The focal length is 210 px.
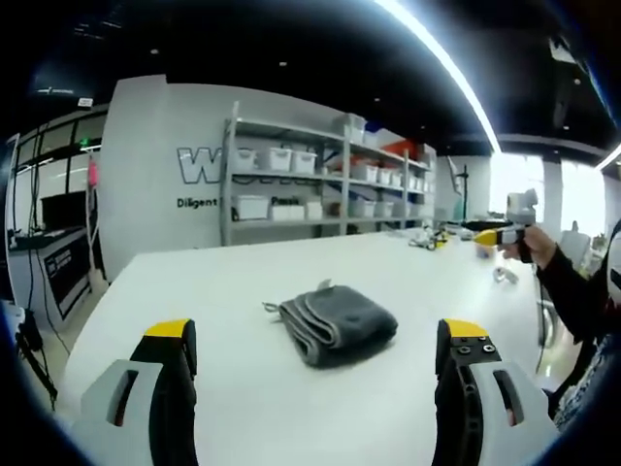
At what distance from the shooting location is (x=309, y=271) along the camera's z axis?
0.73 meters

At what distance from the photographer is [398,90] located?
2.50 m

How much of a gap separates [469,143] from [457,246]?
489.6 centimetres

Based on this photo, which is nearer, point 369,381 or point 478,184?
point 369,381

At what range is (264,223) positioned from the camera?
7.627ft

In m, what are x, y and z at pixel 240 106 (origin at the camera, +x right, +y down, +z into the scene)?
(-1.018, -1.730, 2.319)

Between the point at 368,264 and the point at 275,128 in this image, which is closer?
the point at 368,264

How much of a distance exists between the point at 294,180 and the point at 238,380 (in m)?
2.95

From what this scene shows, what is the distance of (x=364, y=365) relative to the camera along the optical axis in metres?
0.29

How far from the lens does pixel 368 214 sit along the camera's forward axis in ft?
10.93

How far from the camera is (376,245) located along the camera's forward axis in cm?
119.4

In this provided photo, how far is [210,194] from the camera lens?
236.0cm

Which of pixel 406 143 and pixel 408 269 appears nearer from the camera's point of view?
pixel 408 269

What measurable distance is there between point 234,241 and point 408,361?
2.64 metres

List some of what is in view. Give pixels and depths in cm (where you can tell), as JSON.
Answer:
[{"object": "long bright strip light", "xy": [447, 64]}, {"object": "white worktop", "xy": [233, 282], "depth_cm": 59.6}]

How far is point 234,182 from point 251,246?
1.79 m

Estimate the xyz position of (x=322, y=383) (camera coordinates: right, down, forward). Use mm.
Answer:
(12, 226, 247)

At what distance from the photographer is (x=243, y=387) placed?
223mm
